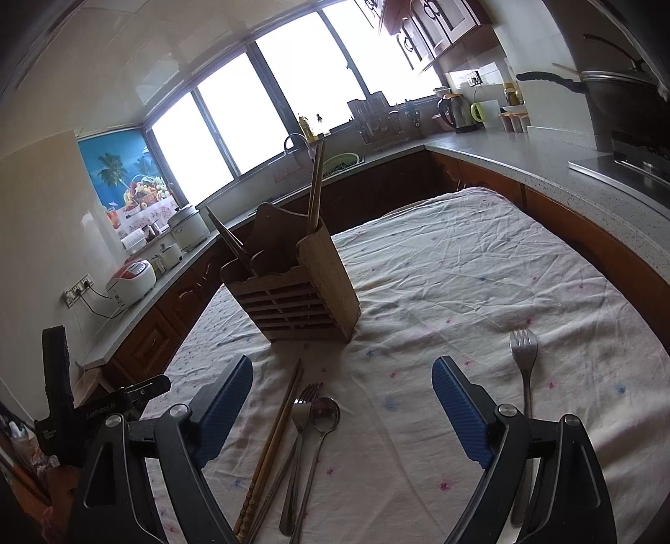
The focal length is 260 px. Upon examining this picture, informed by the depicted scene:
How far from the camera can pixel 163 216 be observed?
190.7cm

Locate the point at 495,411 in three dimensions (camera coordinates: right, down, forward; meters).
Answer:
(0.052, 0.042, 0.068)

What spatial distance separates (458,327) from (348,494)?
19.8 centimetres

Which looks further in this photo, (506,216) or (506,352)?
(506,216)

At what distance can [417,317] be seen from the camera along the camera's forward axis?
0.975ft

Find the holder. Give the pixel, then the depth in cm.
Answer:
(293, 293), 29.4 cm

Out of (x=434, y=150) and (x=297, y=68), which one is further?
(x=297, y=68)

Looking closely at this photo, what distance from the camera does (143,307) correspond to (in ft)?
3.061

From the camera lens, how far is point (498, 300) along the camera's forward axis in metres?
0.257

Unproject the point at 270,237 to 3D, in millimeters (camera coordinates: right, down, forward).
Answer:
(-95, -68, 337)

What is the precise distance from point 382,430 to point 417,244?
329mm

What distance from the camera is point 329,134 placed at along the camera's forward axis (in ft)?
5.447

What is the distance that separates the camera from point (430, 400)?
205mm

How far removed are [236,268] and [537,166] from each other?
2.035 ft

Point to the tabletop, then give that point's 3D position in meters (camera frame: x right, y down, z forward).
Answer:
(482,268), at (0.192, -0.026, 0.312)

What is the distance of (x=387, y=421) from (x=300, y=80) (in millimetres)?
2299

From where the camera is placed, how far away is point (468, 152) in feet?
2.199

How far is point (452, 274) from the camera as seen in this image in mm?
331

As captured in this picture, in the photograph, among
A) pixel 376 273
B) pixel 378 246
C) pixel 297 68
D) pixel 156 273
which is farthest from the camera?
pixel 297 68
